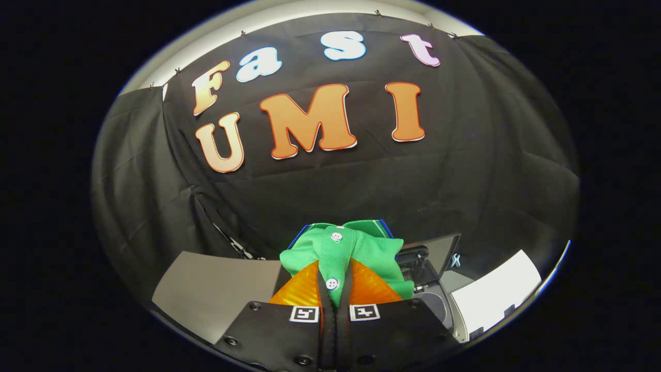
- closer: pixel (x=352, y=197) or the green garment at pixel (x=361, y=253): the green garment at pixel (x=361, y=253)
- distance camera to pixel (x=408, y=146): 28 inches
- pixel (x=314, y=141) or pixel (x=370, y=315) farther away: pixel (x=314, y=141)
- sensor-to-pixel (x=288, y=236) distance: 39 inches
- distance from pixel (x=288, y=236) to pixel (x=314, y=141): 26 inches
